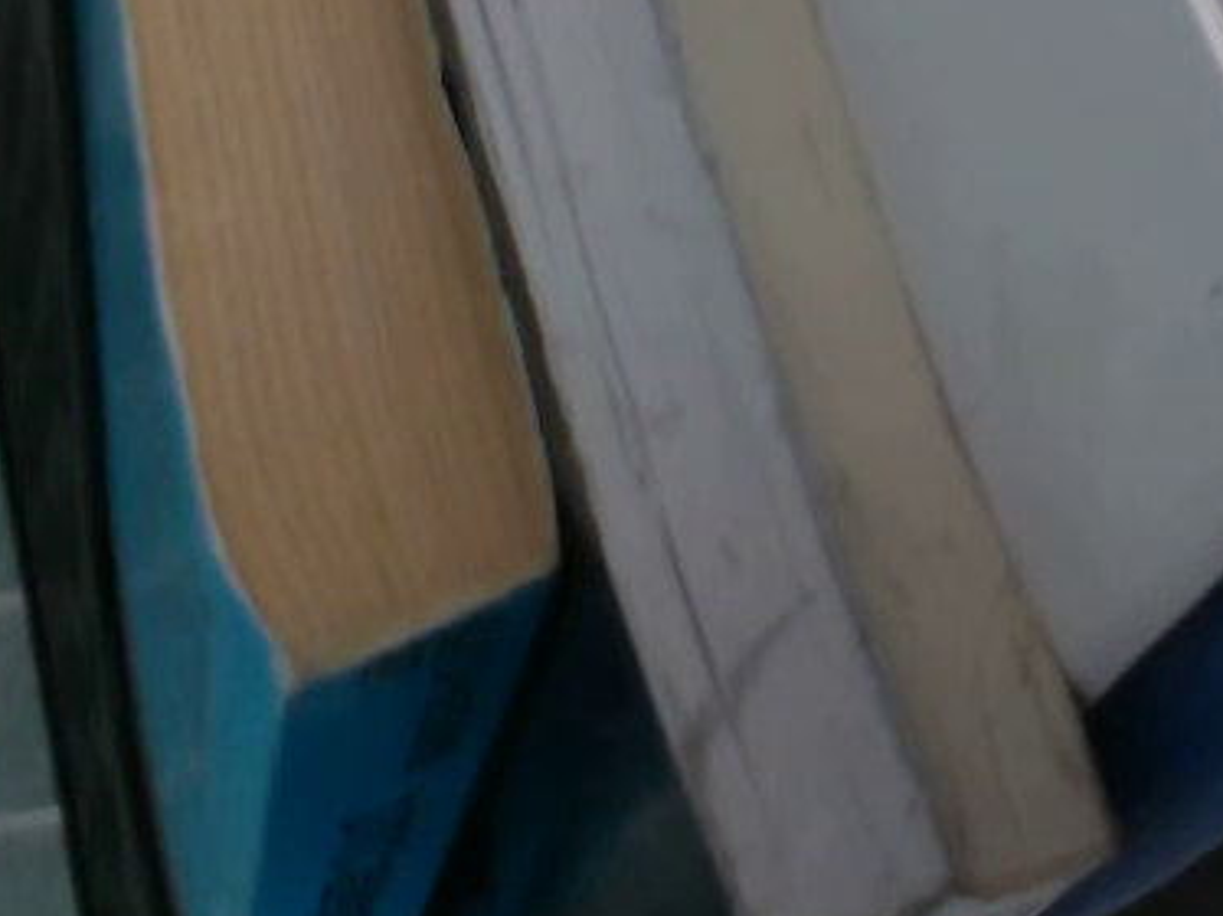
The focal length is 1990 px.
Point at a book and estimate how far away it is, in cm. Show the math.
Location: (740, 368)
Endpoints: (514, 226), (843, 108)
Span in the image = sqrt((843 - 514)^2 + (226 - 108)^2) = 350 px
Real span ≈ 3.0 cm
Distance = focal length * real span / span in the image = 1990 * 3.0 / 350 = 17.1 cm
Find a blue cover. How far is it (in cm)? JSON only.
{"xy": [312, 796], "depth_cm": 16.2}
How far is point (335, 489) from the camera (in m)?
0.146
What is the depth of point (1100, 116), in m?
0.141
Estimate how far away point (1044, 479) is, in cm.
14.9
